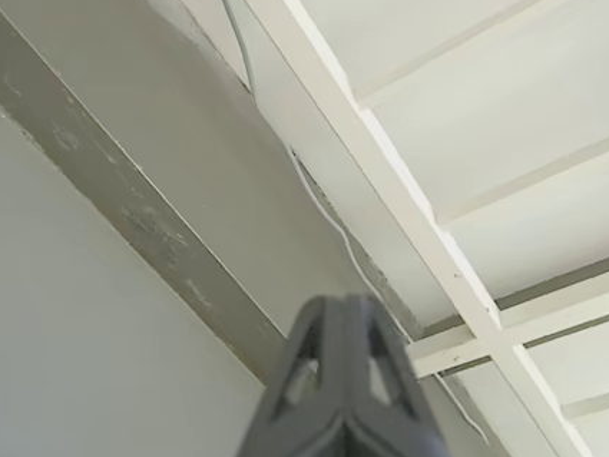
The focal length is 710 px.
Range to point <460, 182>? Approximately 109.8 cm
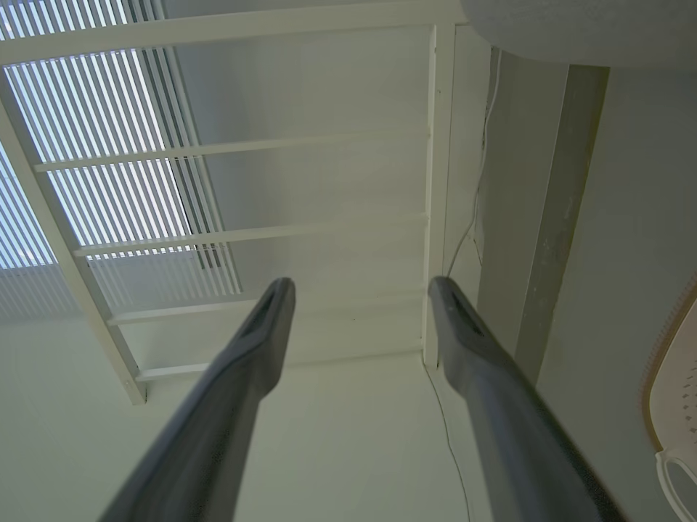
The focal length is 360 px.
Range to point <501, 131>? Approximately 78.2 cm
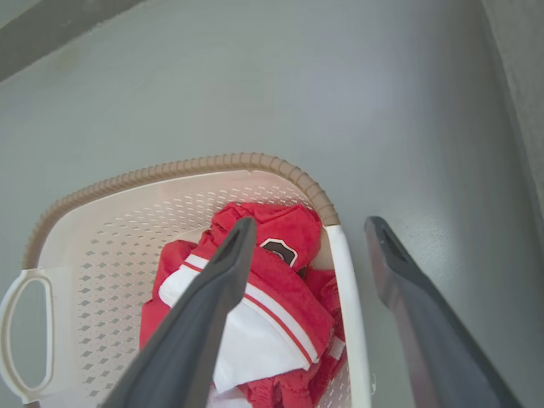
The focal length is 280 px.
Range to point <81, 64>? Approximately 53.8 cm
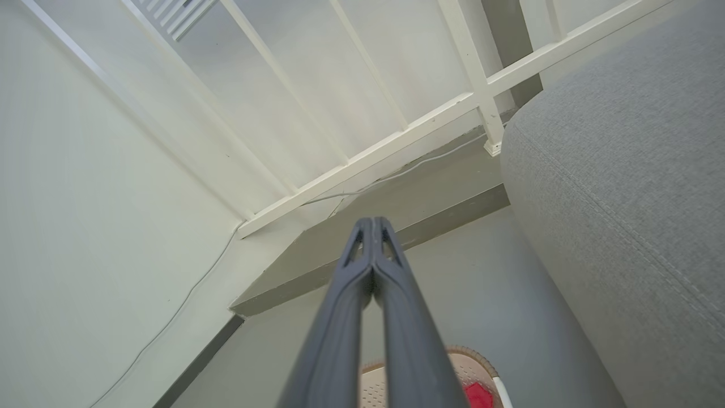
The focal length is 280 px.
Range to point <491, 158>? Approximately 73.0 cm
